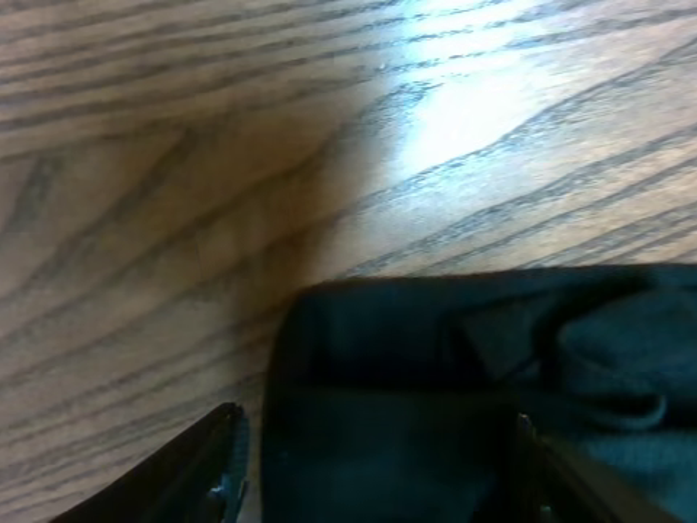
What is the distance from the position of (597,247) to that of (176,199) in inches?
4.23

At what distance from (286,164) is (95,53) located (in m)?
0.046

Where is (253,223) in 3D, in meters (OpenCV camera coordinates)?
(-0.023, -0.009, 0.117)

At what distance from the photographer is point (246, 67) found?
0.346ft

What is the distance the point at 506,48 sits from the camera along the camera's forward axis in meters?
0.105

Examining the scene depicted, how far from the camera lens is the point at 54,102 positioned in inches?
4.22

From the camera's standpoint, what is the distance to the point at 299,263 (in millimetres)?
120

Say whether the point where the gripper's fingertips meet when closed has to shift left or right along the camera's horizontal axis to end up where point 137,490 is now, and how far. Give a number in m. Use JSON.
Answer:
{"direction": "left", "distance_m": 0.033}

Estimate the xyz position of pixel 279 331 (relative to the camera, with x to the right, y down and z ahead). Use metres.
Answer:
(-0.018, 0.019, 0.126)

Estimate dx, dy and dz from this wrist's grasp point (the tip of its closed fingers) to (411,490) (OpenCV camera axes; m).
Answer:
(0.012, 0.029, 0.033)

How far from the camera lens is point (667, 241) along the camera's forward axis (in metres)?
0.121

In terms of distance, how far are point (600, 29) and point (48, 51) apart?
122mm

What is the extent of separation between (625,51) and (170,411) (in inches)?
5.83

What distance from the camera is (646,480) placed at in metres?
0.122

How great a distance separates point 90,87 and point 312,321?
7.3 centimetres

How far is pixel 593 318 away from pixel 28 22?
14.7 cm

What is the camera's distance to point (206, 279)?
0.397 feet

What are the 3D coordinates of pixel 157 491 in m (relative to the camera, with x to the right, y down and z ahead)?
(-0.025, 0.030, 0.063)

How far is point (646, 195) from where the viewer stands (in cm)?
11.6

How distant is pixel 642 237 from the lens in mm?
120

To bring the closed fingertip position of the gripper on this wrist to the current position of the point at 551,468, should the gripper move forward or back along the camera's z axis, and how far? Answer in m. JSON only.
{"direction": "back", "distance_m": 0.023}

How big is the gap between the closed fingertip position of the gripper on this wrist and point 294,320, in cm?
4.0
